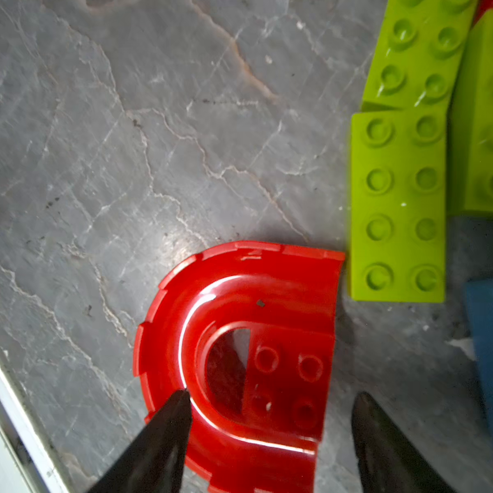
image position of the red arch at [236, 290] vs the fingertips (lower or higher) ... higher
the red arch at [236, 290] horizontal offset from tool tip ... 0.014 m left
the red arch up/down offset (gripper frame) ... 0.021 m up
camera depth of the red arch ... 0.113 m
